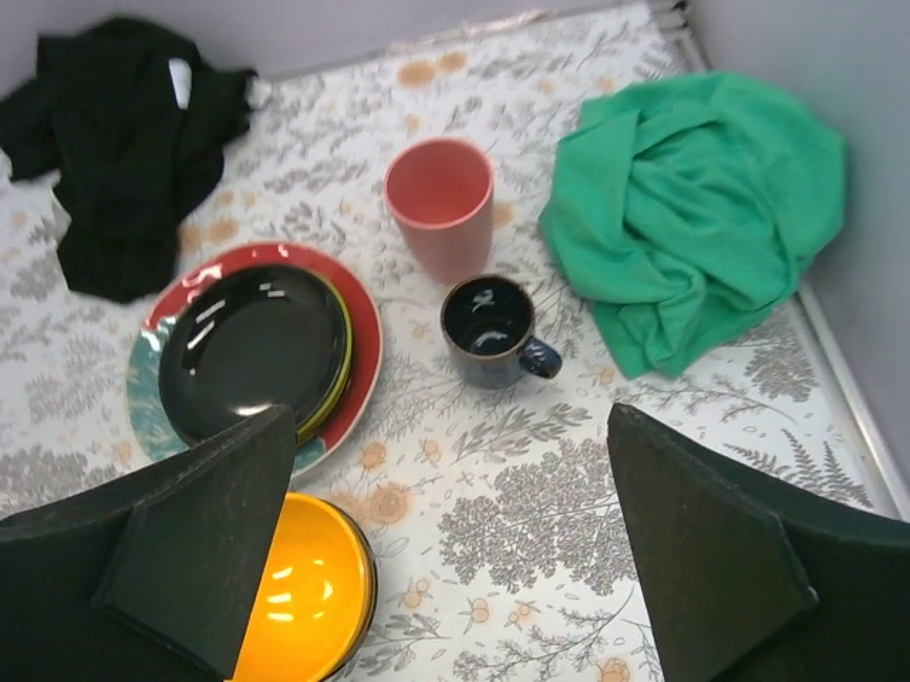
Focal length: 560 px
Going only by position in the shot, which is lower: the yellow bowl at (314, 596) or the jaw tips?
The yellow bowl at (314, 596)

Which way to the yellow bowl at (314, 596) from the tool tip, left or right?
Left

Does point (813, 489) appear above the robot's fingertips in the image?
No

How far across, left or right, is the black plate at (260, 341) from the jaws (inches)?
Left: 6 inches

